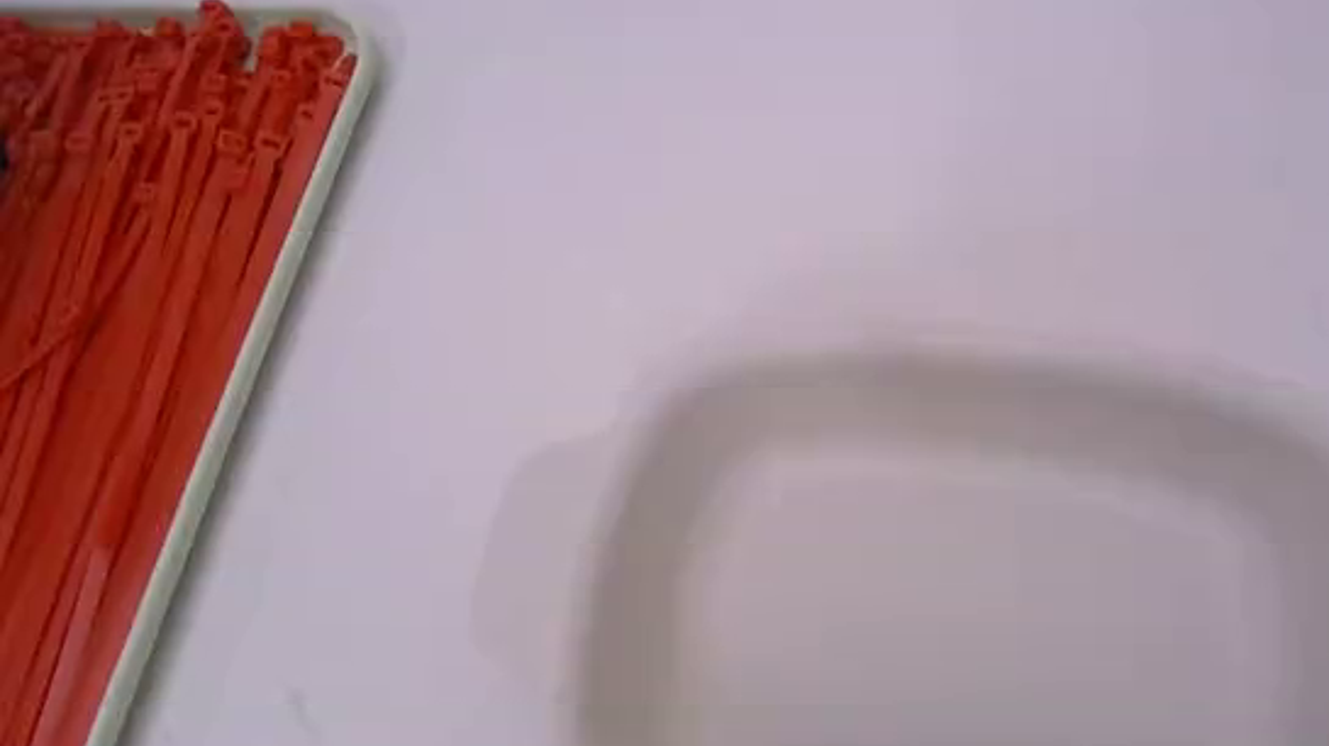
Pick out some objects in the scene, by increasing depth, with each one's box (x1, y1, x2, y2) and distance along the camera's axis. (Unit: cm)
- red zip tie: [144, 112, 205, 261], 33.9 cm
- red zip tie: [51, 37, 93, 129], 37.7 cm

